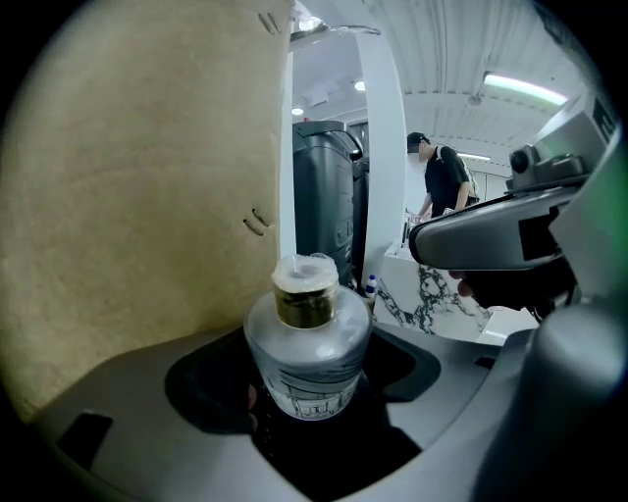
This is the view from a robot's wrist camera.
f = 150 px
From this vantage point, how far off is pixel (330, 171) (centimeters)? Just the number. 59.1
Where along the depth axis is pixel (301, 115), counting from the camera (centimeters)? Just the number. 494.6
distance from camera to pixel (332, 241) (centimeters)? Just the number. 69.5
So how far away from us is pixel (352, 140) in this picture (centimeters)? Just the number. 60.0
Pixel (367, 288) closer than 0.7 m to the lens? no
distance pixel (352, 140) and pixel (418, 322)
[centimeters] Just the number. 84.9
